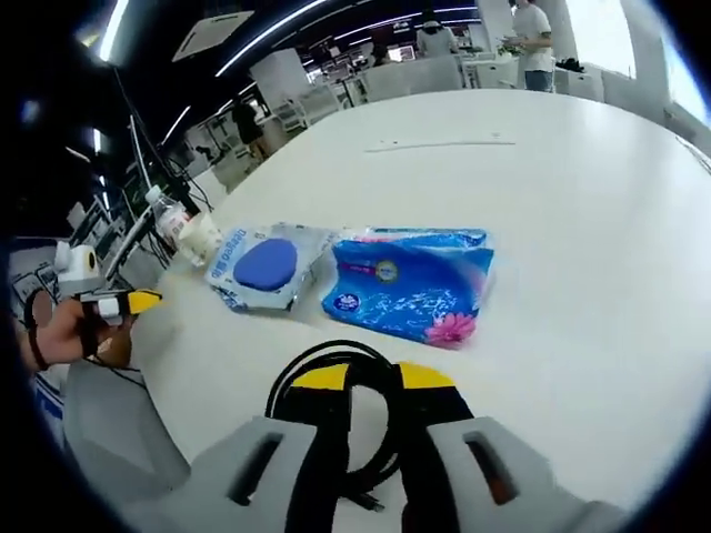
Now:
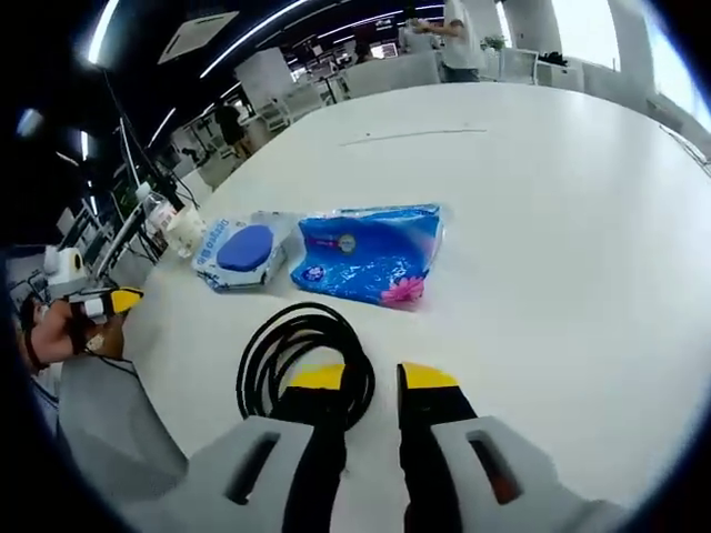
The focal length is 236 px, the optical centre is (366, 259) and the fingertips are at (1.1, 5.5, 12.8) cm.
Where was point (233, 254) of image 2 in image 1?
[253, 271]
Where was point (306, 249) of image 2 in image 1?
[338, 274]
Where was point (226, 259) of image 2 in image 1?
[244, 275]
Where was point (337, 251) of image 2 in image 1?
[374, 279]
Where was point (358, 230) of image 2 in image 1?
[399, 257]
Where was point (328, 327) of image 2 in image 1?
[364, 363]
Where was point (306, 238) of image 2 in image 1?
[339, 262]
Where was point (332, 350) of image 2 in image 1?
[369, 389]
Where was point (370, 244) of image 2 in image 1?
[413, 274]
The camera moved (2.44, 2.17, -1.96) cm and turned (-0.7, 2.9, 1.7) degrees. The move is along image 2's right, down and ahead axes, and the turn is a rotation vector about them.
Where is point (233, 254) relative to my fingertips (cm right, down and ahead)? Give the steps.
Same point in image 1: (253, 271)
Lens distortion: too large to triangulate
Depth by eye ≈ 28.2 cm
Right of the camera ≈ -17.9 cm
Down from the camera ≈ -0.7 cm
From the fingertips = (right, down, depth) − fingertips = (-17.9, -0.7, 28.2) − (1.1, 5.5, 12.8) = (-19.0, -6.2, 15.4) cm
Is that point where the fingertips would close? no
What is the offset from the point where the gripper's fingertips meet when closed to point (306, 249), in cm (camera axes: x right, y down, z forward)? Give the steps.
Same point in image 1: (338, 274)
Lens distortion: small
Without the rotation = (338, 274) rotated by (0.7, -2.9, -1.7) degrees = (326, 272)
Parallax in y = 272 − 249 = 23 px
Pixels from centre = 272 − 259 = 13 px
Depth = (focal length × move down − pixels from centre × move ahead) / parallax = (236 × 2.17 − 13 × (-1.96)) / 23 = (512.12 − (-25.48)) / 23 = 537.6 / 23 = 23.4 cm
Right of the camera ≈ -6.1 cm
Down from the camera ≈ -1.1 cm
From the fingertips = (right, down, depth) − fingertips = (-6.1, -1.1, 23.4) − (1.1, 5.5, 12.8) = (-7.2, -6.6, 10.6) cm
Is that point where the fingertips would close? no
